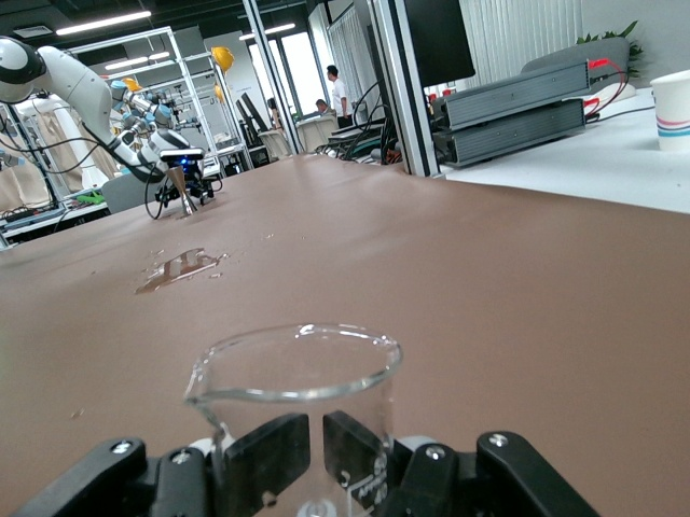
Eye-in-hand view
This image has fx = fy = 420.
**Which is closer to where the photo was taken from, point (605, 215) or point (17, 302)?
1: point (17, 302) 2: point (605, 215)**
2

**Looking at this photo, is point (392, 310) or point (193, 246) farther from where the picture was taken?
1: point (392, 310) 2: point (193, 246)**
2

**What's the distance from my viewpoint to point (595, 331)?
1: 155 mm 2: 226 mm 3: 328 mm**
2

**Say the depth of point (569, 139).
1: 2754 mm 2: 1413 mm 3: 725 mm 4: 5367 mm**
3

